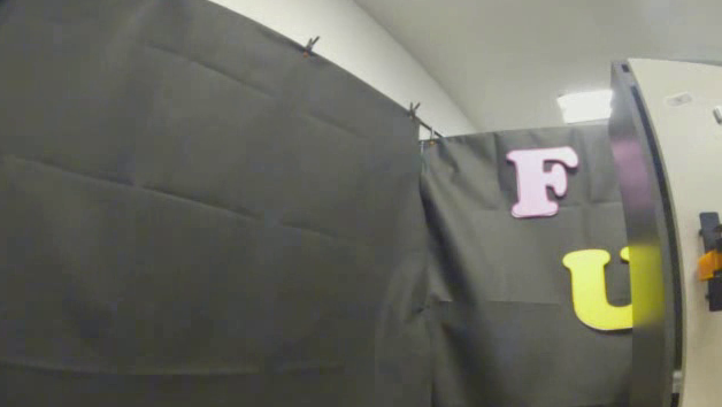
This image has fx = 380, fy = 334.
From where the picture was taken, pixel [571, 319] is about 100 centimeters away.
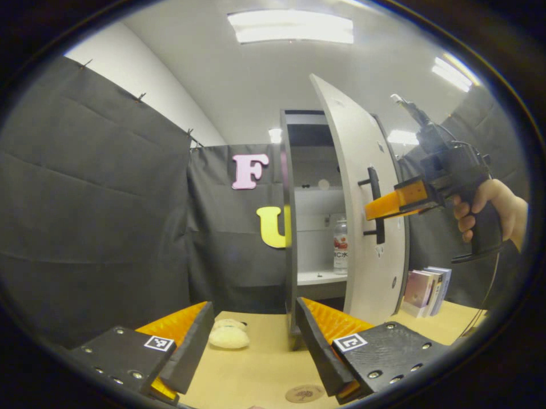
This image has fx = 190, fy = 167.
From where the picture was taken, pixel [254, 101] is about 260 centimeters away.
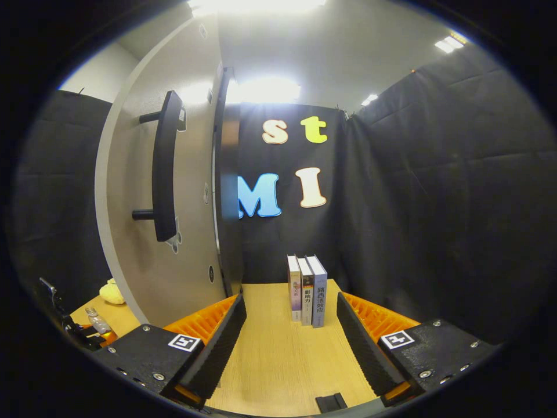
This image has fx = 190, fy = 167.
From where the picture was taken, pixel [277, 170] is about 116 centimeters away.
